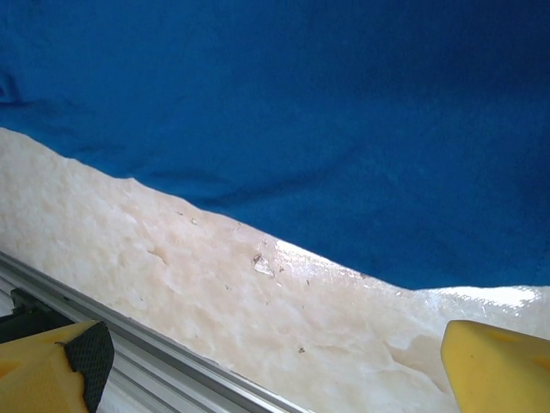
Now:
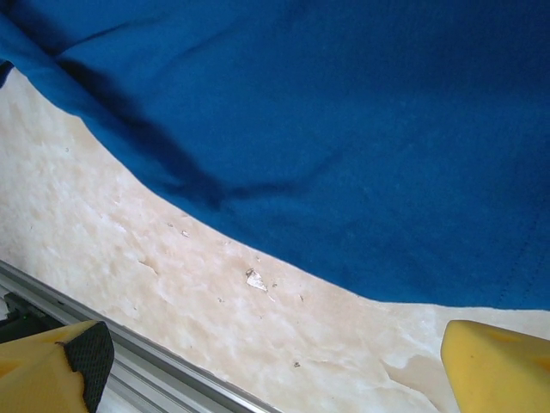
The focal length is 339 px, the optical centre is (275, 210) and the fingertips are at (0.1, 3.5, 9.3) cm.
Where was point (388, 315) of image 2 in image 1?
[392, 296]
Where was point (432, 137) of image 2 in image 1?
[455, 119]
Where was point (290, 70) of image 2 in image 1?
[312, 65]
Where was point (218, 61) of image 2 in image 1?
[240, 59]
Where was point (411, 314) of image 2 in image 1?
[414, 294]
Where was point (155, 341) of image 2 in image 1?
[161, 332]
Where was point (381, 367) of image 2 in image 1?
[384, 349]
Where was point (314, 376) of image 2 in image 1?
[318, 361]
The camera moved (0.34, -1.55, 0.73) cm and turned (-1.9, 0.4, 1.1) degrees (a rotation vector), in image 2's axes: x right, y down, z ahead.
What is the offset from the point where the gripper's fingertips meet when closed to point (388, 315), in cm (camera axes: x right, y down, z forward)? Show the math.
Match in image 1: (392, 296)
Lens distortion: small
With the camera's turn undone = (392, 296) rotated by (1.9, -0.4, -1.1) degrees = (390, 282)
Shift in y = 282 - 315 = -33 px
Pixels from centre = 282 - 210 = 72 px
Depth = (focal length · move down - pixels from centre · move ahead) / shift = (339 · (-1.55) - 72 · 0.73) / (-33) = (-525.45 - 52.56) / (-33) = -578.01 / (-33) = 17.5 cm
Right of the camera = (x - centre x) · depth / focal length = (388 - 275) · 17.5 / 339 = 5.8 cm
Down from the camera = (y - centre y) · depth / focal length = (315 - 210) · 17.5 / 339 = 5.4 cm
Offset = (right, down, depth) - fingertips = (5.8, 5.4, 17.5) - (0.1, 3.5, 9.3) = (5.7, 1.9, 8.2) cm
Is that point where the fingertips would close? no
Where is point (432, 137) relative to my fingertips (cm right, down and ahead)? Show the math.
Match in image 1: (455, 119)
Lens distortion: small
With the camera's turn undone = (455, 119) rotated by (1.9, -0.4, -1.1) degrees = (452, 104)
Shift in y = 104 - 137 = -33 px
Pixels from centre = 104 - 210 = -106 px
Depth = (focal length · move down - pixels from centre · move ahead) / shift = (339 · (-1.55) - (-106) · 0.73) / (-33) = (-525.45 - (-77.38)) / (-33) = -448.07 / (-33) = 13.6 cm
Right of the camera = (x - centre x) · depth / focal length = (432 - 275) · 13.6 / 339 = 6.3 cm
Down from the camera = (y - centre y) · depth / focal length = (137 - 210) · 13.6 / 339 = -2.9 cm
Offset = (right, down, depth) - fingertips = (6.3, -2.9, 13.6) - (0.1, 3.5, 9.3) = (6.2, -6.4, 4.3) cm
Is that point where the fingertips would close? no
